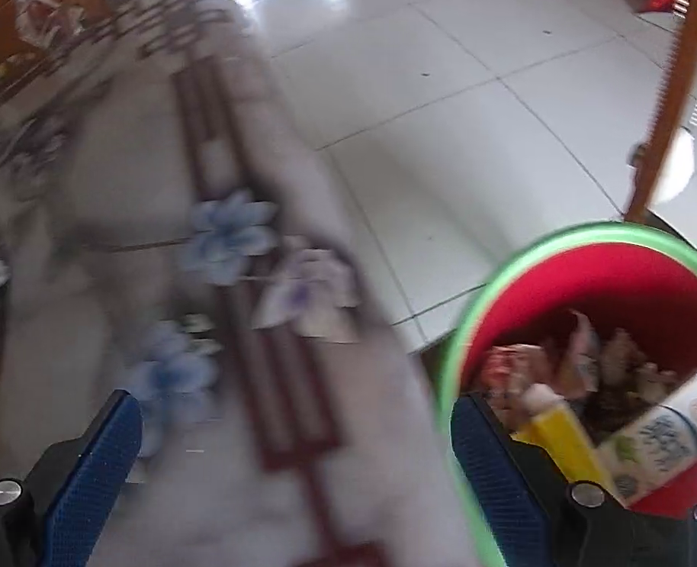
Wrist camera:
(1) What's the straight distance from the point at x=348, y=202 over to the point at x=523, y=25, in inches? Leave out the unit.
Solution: 39.2
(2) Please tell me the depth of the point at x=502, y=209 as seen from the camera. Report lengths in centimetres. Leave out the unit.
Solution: 111.1
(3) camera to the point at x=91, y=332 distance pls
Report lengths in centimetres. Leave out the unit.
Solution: 26.4
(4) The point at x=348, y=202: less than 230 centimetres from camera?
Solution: Yes.
